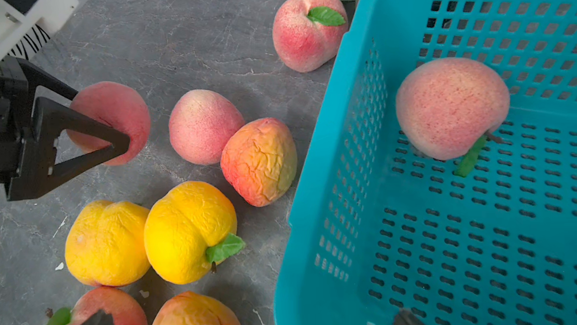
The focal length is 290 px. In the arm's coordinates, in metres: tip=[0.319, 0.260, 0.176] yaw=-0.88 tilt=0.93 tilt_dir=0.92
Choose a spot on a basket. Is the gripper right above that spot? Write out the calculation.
Basket: pixel (526, 254)
Spot straight below the gripper: (291, 287)
Offset right in the image ~ 0.157 m
Offset up in the image ~ 0.019 m
Image right, in the arm's axes = (cos(yaw), sin(yaw)) = (cos(-0.88), sin(-0.88)) = (0.637, -0.771)
Image up, in the arm's axes = (-sin(yaw), cos(yaw)) = (0.771, 0.637)
Move = offset right * image right + offset up * image up = 0.157 * (0.637, -0.771) + 0.019 * (0.771, 0.637) = (0.115, -0.109) m
Target = tip + move = (0.319, 0.260) + (0.115, -0.109) = (0.434, 0.151) m
Length of the move = sqrt(0.115**2 + (-0.109)**2) = 0.158 m
Lined up (within 0.02 m)? 0.158 >= 0.02, so no
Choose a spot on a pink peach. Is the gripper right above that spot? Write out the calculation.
Pink peach: pixel (205, 121)
Spot straight below the gripper: (291, 287)
Offset right in the image ~ -0.083 m
Offset up in the image ~ 0.126 m
Image right, in the arm's axes = (cos(yaw), sin(yaw)) = (cos(-0.88), sin(-0.88)) = (0.637, -0.771)
Image up, in the arm's axes = (-sin(yaw), cos(yaw)) = (0.771, 0.637)
Move = offset right * image right + offset up * image up = -0.083 * (0.637, -0.771) + 0.126 * (0.771, 0.637) = (0.044, 0.144) m
Target = tip + move = (0.319, 0.260) + (0.044, 0.144) = (0.363, 0.404) m
Length of the move = sqrt(0.044**2 + 0.144**2) = 0.151 m
Lined up (within 0.02 m)? 0.151 >= 0.02, so no
